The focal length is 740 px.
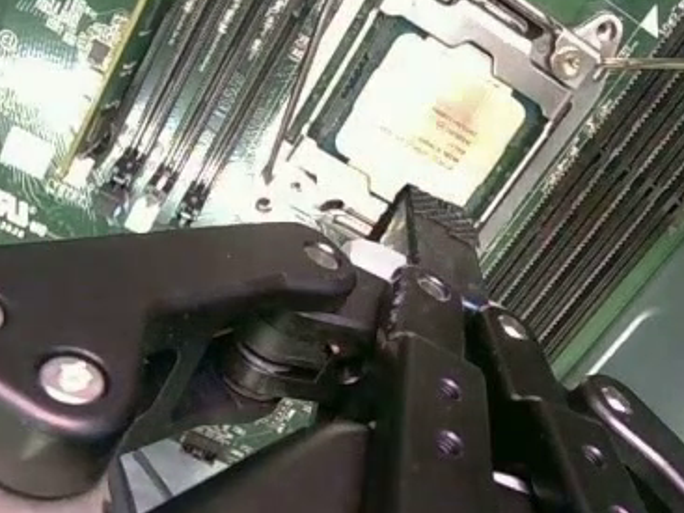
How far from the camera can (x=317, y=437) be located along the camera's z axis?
0.286ft

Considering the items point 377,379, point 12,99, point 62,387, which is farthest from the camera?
point 12,99

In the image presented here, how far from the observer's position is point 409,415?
0.086 meters

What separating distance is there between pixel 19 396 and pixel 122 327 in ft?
0.053

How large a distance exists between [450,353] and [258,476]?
3.8 centimetres

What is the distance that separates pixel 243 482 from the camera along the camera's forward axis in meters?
0.076

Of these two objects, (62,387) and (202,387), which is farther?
(202,387)

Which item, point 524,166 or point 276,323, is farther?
point 524,166

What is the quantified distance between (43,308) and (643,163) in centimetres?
19.0

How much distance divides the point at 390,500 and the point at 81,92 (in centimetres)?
17.6

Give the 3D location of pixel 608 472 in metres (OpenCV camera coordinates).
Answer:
(0.035, 0.028, 0.093)

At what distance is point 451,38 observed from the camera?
0.653 feet

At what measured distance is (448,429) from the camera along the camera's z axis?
87 millimetres

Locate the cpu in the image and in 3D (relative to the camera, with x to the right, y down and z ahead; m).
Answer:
[433,125], at (0.026, -0.037, 0.209)

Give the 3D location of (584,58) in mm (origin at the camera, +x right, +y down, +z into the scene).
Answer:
(68, -55, 204)

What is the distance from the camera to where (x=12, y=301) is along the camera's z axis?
7.7 cm

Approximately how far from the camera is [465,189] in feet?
0.711

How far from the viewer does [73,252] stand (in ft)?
0.292
